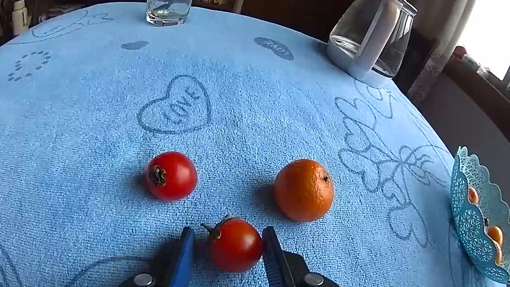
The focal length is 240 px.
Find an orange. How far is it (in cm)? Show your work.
Pixel: (304, 190)
Edges: (297, 160), (310, 221)
Apparent size = sqrt((310 - 297)**2 + (221 - 160)**2) = 62 px
Actual size ~ 3.8 cm
Distance from the camera = focal length * actual size / apparent size = 240 * 3.8 / 62 = 14.7 cm
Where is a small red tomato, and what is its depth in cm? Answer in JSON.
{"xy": [236, 247], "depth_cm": 10.9}
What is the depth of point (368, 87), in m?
0.346
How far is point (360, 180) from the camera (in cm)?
19.0
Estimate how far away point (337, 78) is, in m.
0.324
